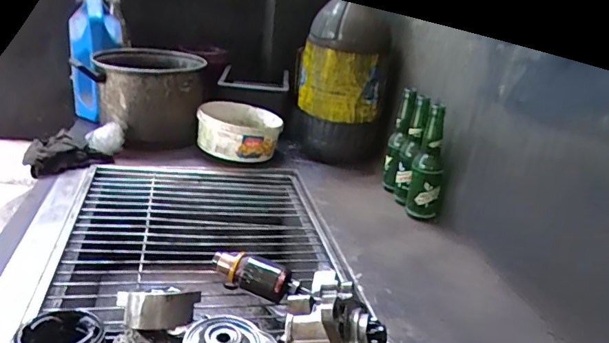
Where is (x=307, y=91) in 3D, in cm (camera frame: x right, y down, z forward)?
(0.7, -18.7, 108.6)

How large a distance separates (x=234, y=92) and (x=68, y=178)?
489mm

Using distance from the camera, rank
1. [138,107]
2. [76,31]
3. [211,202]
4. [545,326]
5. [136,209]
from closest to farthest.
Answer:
[545,326] → [136,209] → [211,202] → [138,107] → [76,31]

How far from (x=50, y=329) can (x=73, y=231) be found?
12.50 inches

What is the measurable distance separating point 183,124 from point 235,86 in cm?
23.1

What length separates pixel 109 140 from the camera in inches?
39.94

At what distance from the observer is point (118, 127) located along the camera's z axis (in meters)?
1.028

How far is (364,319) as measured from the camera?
51.5cm

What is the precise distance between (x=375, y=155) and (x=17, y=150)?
1092 millimetres

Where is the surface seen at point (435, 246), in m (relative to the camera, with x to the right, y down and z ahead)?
(0.225, 0.129, 0.794)

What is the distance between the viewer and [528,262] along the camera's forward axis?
2.483 ft

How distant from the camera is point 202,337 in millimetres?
538

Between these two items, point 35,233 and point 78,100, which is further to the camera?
point 78,100

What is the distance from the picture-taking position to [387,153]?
970 millimetres

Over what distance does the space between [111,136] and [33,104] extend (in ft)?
2.310

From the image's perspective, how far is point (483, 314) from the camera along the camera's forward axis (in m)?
0.640

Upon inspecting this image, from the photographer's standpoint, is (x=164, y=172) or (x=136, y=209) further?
(x=164, y=172)

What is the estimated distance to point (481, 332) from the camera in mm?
605

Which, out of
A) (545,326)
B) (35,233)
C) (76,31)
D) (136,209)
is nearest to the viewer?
(545,326)

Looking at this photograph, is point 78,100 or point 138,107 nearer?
point 138,107

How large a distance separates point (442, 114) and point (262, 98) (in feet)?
1.755

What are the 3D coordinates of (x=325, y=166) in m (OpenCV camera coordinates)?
(0.050, -0.012, 1.090)

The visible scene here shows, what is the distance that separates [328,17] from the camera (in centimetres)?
98.7
